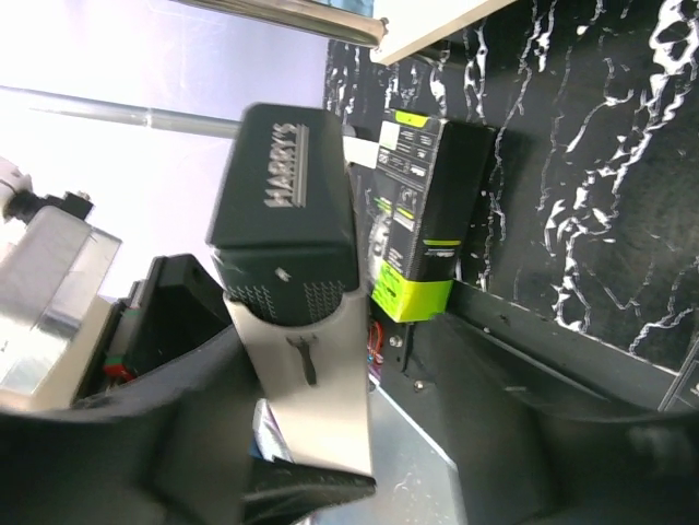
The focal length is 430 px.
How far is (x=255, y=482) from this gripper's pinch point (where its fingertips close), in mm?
77

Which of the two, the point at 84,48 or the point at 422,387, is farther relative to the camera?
the point at 84,48

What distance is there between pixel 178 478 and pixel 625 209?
0.28 metres

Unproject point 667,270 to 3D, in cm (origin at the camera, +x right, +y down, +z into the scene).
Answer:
(17.5, 0.2, 23.5)

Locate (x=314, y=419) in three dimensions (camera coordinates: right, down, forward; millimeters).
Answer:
(-14, 54, 151)

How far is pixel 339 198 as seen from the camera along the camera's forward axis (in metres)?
0.10

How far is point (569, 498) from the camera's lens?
0.204ft

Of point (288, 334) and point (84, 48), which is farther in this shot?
point (84, 48)

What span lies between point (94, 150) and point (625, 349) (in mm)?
707

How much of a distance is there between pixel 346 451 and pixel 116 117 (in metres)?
0.47

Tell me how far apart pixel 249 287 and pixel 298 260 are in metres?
0.01

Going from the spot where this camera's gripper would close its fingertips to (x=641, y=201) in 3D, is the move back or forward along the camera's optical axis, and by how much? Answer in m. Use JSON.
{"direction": "forward", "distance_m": 0.099}

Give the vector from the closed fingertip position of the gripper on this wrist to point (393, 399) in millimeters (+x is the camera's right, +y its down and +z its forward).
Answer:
(48, 133, 344)

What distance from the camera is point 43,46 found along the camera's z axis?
0.58 metres

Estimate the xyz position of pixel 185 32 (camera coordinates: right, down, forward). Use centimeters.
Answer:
(-25.6, -35.6, 64.2)

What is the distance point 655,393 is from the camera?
0.24 metres

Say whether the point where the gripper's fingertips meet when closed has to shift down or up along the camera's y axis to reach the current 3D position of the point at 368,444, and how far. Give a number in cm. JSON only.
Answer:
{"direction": "down", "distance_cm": 5.2}

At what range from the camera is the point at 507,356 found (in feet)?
0.33

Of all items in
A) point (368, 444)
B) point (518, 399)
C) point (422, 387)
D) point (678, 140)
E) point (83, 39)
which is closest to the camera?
point (518, 399)

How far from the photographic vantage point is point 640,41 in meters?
0.25

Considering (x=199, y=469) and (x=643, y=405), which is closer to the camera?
(x=199, y=469)

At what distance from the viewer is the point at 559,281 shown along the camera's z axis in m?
0.30

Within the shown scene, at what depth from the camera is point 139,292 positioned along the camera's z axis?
0.18 meters

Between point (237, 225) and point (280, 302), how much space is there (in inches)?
0.85

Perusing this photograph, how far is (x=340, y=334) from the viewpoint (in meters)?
0.11

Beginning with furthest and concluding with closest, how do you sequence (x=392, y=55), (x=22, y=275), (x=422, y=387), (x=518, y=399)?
(x=422, y=387), (x=392, y=55), (x=22, y=275), (x=518, y=399)

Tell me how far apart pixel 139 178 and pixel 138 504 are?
0.70 metres
